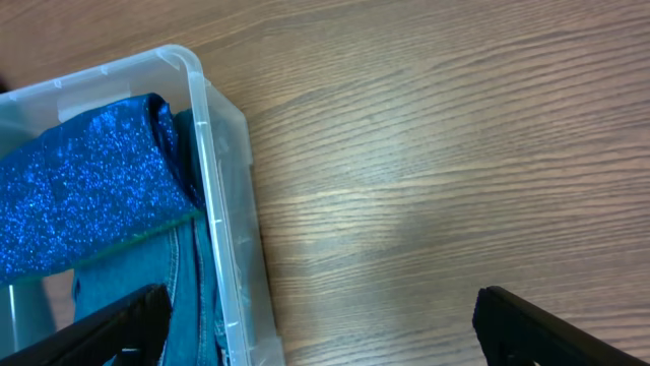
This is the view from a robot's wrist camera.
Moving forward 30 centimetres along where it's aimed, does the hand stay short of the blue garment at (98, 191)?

nope

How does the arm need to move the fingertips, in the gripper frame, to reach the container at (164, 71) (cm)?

14.8 centimetres left, 3.8 centimetres up and 24.6 centimetres forward

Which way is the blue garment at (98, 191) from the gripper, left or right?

left

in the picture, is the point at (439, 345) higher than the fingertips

nope

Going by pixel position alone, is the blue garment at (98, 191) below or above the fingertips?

above

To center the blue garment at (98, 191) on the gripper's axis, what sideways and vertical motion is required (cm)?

20.3 centimetres left and 5.9 centimetres down

